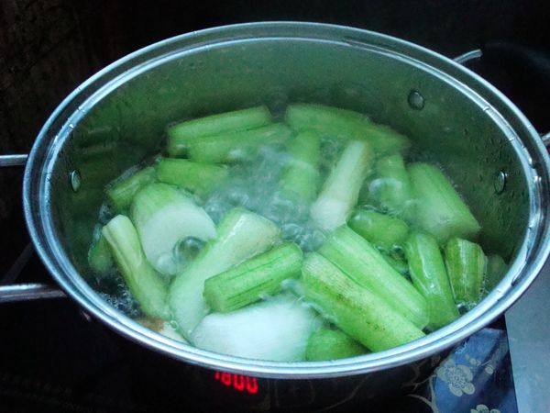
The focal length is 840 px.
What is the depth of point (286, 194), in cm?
50.8
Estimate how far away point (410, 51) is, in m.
0.51
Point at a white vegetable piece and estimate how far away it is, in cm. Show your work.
Location: (216, 261)
Edges: (173, 316), (259, 216)
Span in pixels = √((259 − 173)² + (316 − 216)²) = 132 px
Physical span ≈ 7.3 cm
Depth = focal length × physical span ÷ span in pixels = 840 × 7.3 ÷ 132 = 46.5 cm
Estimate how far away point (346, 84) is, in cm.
55.0
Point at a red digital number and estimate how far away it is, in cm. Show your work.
Location: (237, 382)
Edges: (214, 374), (258, 388)
Span in pixels = √((258 − 214)² + (388 − 374)²) = 46 px
Physical span ≈ 2.1 cm
Depth = focal length × physical span ÷ span in pixels = 840 × 2.1 ÷ 46 = 38.3 cm
